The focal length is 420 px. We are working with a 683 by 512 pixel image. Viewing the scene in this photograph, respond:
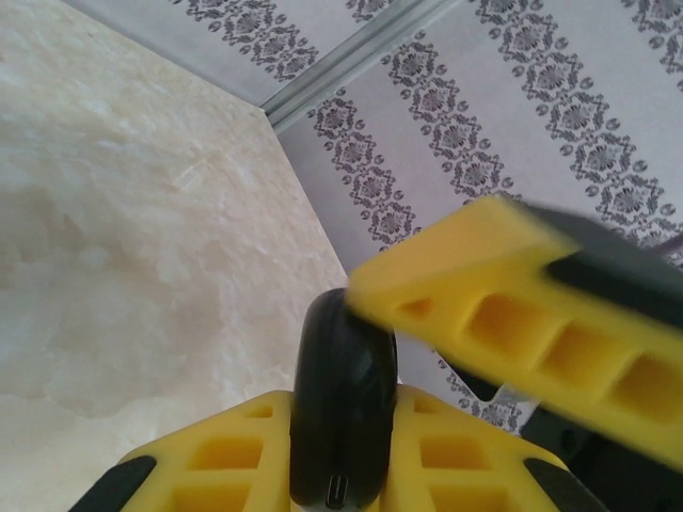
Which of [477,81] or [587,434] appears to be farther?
[477,81]

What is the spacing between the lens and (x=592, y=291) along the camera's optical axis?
0.061 meters

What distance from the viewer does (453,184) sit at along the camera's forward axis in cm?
57.1

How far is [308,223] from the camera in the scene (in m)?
0.527

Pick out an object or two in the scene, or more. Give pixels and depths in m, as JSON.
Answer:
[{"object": "black charging case", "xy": [344, 362], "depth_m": 0.076}]

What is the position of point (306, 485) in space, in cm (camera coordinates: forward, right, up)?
(7.9, -0.5, -4.3)

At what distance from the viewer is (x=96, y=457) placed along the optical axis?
0.178 meters

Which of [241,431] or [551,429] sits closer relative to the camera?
[241,431]

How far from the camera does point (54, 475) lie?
0.530 feet

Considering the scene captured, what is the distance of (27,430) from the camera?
16.1cm

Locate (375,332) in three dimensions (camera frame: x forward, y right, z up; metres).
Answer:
(0.082, 0.008, -0.014)

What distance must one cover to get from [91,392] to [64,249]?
0.075 meters

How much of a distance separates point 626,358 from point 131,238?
0.851 ft

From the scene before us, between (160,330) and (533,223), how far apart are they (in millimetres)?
223

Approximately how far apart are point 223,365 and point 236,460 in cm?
20.9

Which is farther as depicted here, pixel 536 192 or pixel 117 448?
pixel 536 192

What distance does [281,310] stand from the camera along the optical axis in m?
0.368

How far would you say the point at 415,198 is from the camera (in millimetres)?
591
